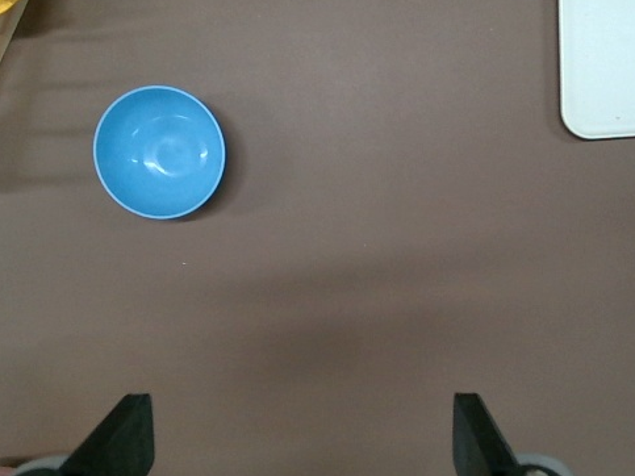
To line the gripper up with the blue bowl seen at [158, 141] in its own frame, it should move 7 inches to the left and 4 inches up.
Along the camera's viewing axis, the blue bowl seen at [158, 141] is 22 inches out.
